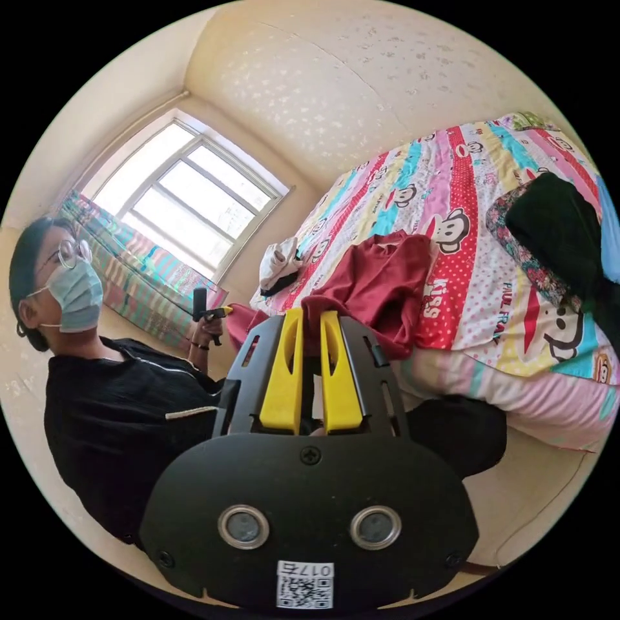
- Quick one: how much further out is the spot at (x=300, y=197) than the spot at (x=161, y=237) (feet)? Leave out the unit.
= 1.7
- Where along the depth axis is the spot at (x=233, y=298), counting from the camera (feet)? Leave out the unit.
= 5.8
- Which of these two is further from the camera: the spot at (x=203, y=279), the spot at (x=419, y=182)?
= spot at (x=203, y=279)
- Estimate the distance from the camera to the spot at (x=298, y=170). Use feet. Leave out the unit.
= 6.2
- Where along the depth axis is the spot at (x=175, y=199), counting from the camera (feet)? Leave out the unit.
= 4.7
- Report the point-to-point distance between the spot at (x=298, y=170) and the spot at (x=175, y=199). Use feet. Leave out the unit.
= 5.1
